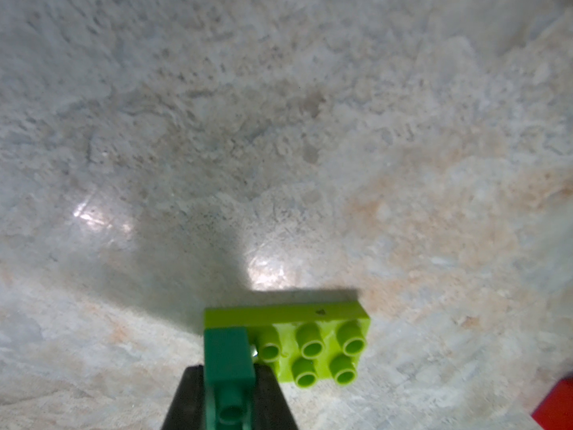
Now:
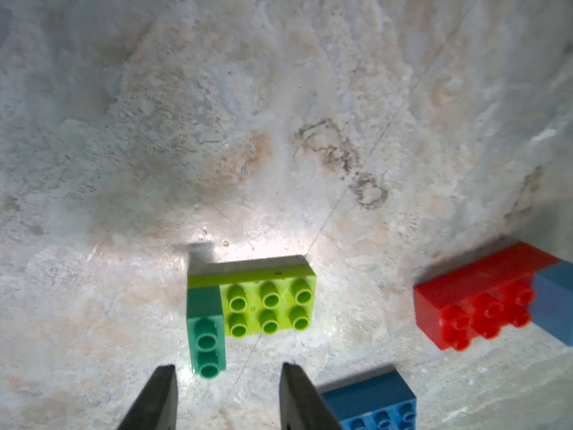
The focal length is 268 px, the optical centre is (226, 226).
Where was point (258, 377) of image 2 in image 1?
[369, 418]
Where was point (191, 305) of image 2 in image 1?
moved
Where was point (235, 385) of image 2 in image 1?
[342, 420]
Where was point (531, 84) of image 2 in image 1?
out of view
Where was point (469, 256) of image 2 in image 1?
out of view
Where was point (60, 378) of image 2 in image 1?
[174, 347]
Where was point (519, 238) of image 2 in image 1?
out of view
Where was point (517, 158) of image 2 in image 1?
out of view
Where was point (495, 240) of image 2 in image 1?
out of view
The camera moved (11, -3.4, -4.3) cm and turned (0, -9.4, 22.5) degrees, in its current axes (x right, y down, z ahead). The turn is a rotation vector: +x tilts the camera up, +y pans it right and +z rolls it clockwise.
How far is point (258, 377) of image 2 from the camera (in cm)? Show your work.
Same point in image 1: (369, 418)
Lens distortion: small, but non-square pixels can throw off triangulation
Depth by eye ≈ 17.0 cm
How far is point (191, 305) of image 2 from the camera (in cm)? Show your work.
Same point in image 1: it moved, so can't triangulate
Depth by eye ≈ 11.3 cm
